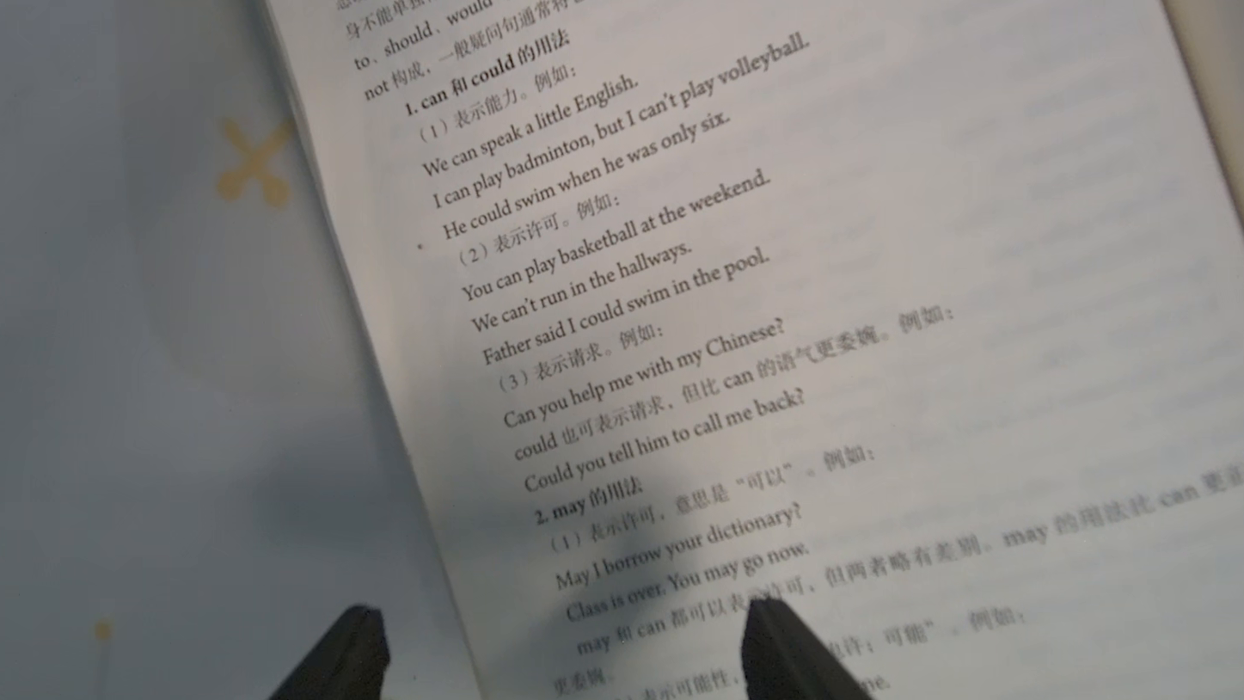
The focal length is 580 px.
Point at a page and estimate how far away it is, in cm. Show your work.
Pixel: (809, 292)
Opposite edges: (383, 377), (1199, 117)
Apparent size = √((1199 - 383)² + (377 - 117)²) = 856 px
Real size ≈ 16.9 cm
Distance = focal length · real size / apparent size = 580 · 16.9 / 856 = 11.5 cm
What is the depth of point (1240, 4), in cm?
10.8
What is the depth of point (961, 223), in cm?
11.4
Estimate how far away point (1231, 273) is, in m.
0.108
